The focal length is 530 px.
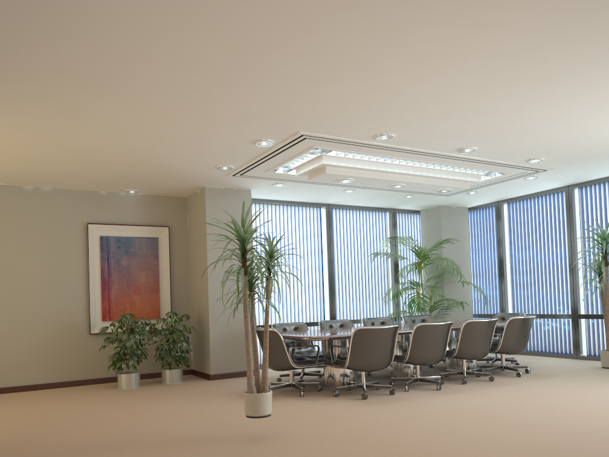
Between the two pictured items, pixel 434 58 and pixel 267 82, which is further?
pixel 267 82

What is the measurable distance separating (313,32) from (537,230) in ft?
25.3

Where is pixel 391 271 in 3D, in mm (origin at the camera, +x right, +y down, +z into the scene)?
(1810, 892, 11099)

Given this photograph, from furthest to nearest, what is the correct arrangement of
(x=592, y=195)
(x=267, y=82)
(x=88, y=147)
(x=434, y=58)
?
(x=592, y=195) → (x=88, y=147) → (x=267, y=82) → (x=434, y=58)

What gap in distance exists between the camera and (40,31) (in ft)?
12.2

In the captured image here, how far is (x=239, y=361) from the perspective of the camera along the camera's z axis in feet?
27.4

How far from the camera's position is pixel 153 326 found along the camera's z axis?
8168 mm

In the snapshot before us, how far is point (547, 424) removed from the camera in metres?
4.60

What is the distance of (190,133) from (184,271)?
3.70 metres

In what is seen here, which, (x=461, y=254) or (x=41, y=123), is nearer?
(x=41, y=123)

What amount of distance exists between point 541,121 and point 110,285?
21.3 ft

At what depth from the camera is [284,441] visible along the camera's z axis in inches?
170

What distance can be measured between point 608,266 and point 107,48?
7430mm

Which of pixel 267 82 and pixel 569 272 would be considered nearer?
pixel 267 82

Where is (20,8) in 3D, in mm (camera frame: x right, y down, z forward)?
(-1751, -1349, 3451)

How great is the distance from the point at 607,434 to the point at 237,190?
6.23 meters

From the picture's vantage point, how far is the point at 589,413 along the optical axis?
4971mm

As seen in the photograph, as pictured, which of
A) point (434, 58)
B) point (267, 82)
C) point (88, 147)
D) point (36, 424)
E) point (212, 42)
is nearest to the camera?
point (212, 42)

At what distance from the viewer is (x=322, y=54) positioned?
421 cm

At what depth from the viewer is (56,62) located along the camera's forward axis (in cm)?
418

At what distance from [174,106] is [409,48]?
2244 mm

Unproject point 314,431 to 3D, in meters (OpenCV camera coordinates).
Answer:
(0.09, 1.82, 4.63)

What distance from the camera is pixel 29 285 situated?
787 cm
